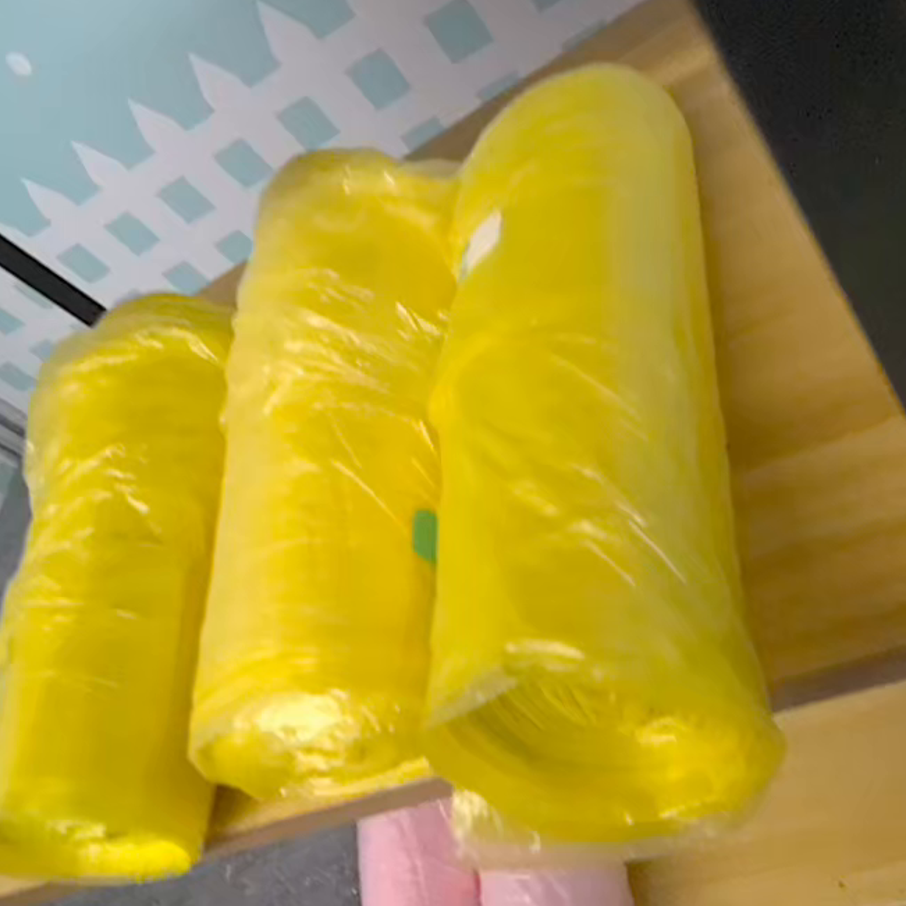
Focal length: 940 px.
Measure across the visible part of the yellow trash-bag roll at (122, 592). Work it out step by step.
Actual size: about 13.3 cm
Edges: (75, 878), (171, 297)
Size in pixels = sqrt((171 - 75)^2 + (878 - 297)^2) = 589 px
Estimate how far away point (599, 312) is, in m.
0.153
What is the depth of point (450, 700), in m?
0.127
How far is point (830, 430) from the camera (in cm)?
17.3
